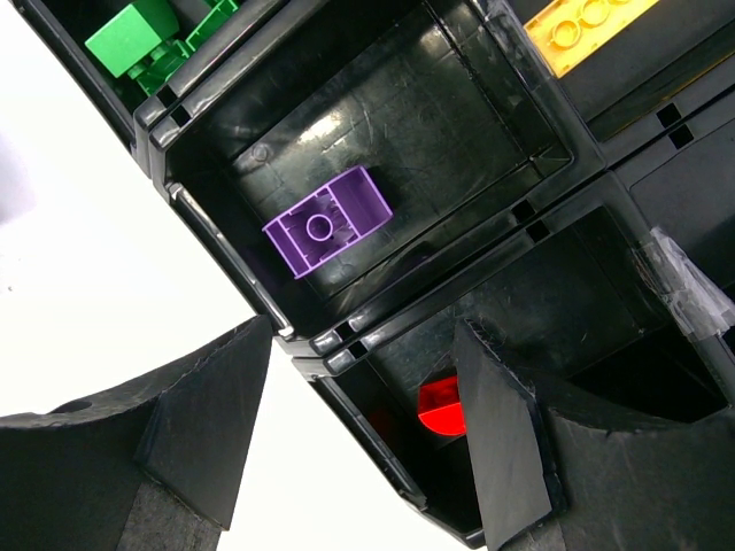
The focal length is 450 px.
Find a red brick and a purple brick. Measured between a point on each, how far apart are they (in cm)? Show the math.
Red brick: pixel (442, 408), depth ≈ 24.9 cm
Purple brick: pixel (327, 220), depth ≈ 22.2 cm
Gap across the image ≈ 11.7 cm
Depth gap = 24.9 - 22.2 = 2.7 cm
Straight-line distance = √(gap across the image² + depth gap²) = √(11.7² + 2.7²) = 12.0 cm
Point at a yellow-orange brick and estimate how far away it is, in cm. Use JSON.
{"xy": [586, 25], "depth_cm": 22.2}
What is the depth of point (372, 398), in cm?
26.3
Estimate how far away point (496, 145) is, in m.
0.245
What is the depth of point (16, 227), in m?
0.284
